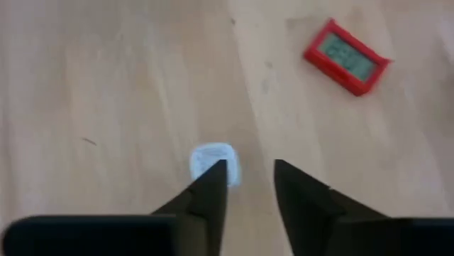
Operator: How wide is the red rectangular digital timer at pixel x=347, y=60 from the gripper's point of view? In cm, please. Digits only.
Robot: 3.6
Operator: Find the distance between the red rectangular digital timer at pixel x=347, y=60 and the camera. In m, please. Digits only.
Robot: 0.188
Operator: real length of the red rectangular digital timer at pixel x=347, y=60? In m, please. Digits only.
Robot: 0.061
